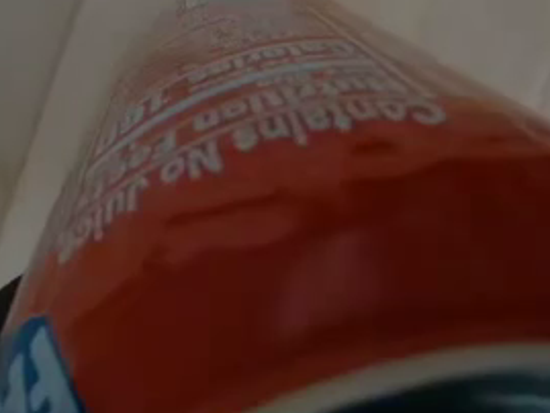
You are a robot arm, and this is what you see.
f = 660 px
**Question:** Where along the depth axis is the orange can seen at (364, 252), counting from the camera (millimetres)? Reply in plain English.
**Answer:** Seen from the camera, the orange can seen at (364, 252) lies at a depth of 49 mm.

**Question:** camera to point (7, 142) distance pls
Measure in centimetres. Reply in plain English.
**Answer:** The camera sees point (7, 142) at a depth of 18.2 cm.

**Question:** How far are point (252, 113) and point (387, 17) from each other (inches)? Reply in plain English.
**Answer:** Between point (252, 113) and point (387, 17), the distance is 5.7 in.

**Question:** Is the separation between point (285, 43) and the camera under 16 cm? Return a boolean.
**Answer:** True

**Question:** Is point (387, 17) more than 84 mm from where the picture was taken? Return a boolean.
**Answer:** True

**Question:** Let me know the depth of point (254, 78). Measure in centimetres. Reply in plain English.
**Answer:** Point (254, 78) is at a depth of 7.5 cm.

